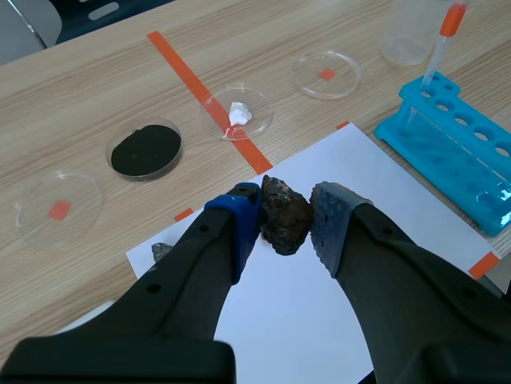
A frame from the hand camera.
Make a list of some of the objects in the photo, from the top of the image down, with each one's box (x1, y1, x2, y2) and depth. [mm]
clear plastic cup: [382, 0, 452, 66], 395 mm
plastic tube with orange cap: [420, 0, 468, 90], 234 mm
orange tape strip: [148, 31, 272, 174], 363 mm
clear petri dish: [293, 51, 361, 100], 426 mm
blue test tube rack: [374, 72, 511, 236], 338 mm
clear petri dish: [198, 83, 273, 141], 397 mm
white powder chunk: [229, 102, 252, 126], 376 mm
clear petri dish: [105, 118, 183, 182], 368 mm
white paper sheet: [127, 124, 495, 384], 272 mm
black powder: [111, 125, 181, 176], 368 mm
clear petri dish: [16, 170, 102, 249], 337 mm
orange tape strip: [469, 252, 500, 280], 291 mm

